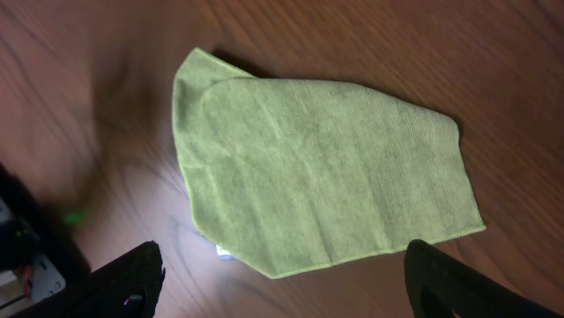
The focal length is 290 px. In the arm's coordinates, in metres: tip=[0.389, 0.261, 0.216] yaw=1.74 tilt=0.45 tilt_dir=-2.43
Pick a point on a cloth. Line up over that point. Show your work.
Cloth: at (322, 166)
Going straight down, the gripper lands at: (329, 182)
Gap right in the picture ≈ -0.007 m
Gap up in the picture ≈ 0.016 m
Picture right, in the arm's axes = (cos(yaw), sin(yaw)) = (cos(1.74), sin(1.74)) = (-0.168, 0.986)
Picture up, in the arm's axes = (-sin(yaw), cos(yaw)) = (-0.986, -0.168)
Move = gap right × picture right + gap up × picture up = -0.007 × (-0.168, 0.986) + 0.016 × (-0.986, -0.168) = (-0.015, -0.010) m
New position = tip + move = (0.389, 0.261) + (-0.015, -0.010) = (0.374, 0.251) m
Length of the move = √((-0.015)² + (-0.010)²) = 0.018 m
Lined up to begin with (within 0.02 m)? 0.018 < 0.02, so yes
